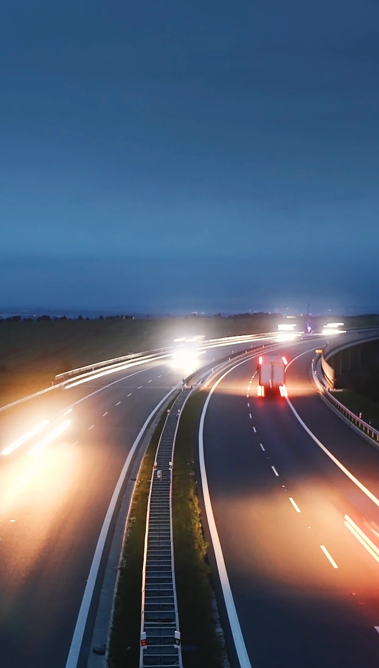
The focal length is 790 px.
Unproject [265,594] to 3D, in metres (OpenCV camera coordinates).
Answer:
(1.96, 6.78, 19.98)

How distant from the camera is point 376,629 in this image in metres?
17.6

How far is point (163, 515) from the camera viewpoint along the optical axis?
27.0m

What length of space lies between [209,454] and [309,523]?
13802 millimetres

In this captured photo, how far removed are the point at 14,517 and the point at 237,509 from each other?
316 inches

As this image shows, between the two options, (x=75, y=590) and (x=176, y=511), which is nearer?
(x=75, y=590)

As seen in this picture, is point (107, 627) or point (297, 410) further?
point (297, 410)

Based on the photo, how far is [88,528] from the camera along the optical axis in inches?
1018

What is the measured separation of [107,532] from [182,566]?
4.07 m

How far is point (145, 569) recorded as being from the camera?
814 inches

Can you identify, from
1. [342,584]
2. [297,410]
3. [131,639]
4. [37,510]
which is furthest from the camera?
[297,410]

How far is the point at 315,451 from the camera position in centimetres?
4115

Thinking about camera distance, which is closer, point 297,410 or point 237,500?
point 237,500

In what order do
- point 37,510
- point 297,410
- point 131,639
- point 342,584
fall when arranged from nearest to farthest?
1. point 131,639
2. point 342,584
3. point 37,510
4. point 297,410

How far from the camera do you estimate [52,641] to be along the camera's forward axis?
1691 centimetres

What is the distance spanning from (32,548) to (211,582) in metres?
5.83

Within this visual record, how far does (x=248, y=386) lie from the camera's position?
71.8m

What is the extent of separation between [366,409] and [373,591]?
141 feet

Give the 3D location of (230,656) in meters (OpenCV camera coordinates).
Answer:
(0.87, 6.88, 16.34)

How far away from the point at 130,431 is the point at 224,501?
16799 mm

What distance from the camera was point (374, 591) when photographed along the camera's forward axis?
1997cm

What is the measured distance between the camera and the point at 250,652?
1649 cm

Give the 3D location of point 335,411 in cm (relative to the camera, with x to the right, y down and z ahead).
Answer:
(1046, 562, 5591)
